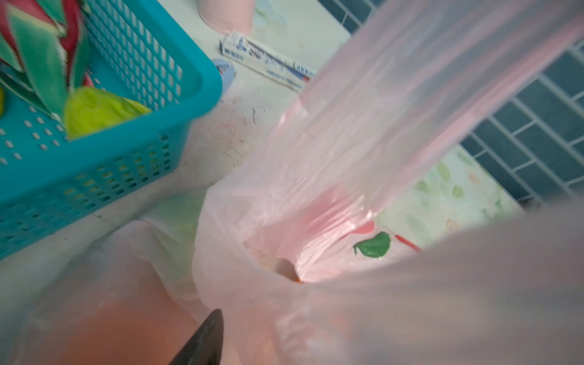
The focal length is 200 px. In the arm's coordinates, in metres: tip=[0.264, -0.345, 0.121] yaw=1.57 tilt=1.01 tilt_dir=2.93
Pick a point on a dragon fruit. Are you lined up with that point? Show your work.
Dragon fruit: pixel (43, 32)
Going straight down, the gripper lands at: (243, 320)
Gap right in the picture ~ -0.191 m
Gap up in the picture ~ 0.194 m
Picture right, in the arm's axes = (cos(yaw), sin(yaw)) = (cos(1.57), sin(1.57)) = (0.001, 1.000)
Picture up, in the arm's axes = (-sin(yaw), cos(yaw)) = (-1.000, 0.001)
Move = gap right * picture right + gap up * picture up = -0.191 * (0.001, 1.000) + 0.194 * (-1.000, 0.001) = (-0.194, -0.191) m
Target = tip + move = (0.264, -0.345) + (-0.194, -0.191) = (0.070, -0.536) m
Length of the move = sqrt((-0.194)**2 + (-0.191)**2) = 0.272 m
Lined up (within 0.02 m)? 0.272 >= 0.02, so no
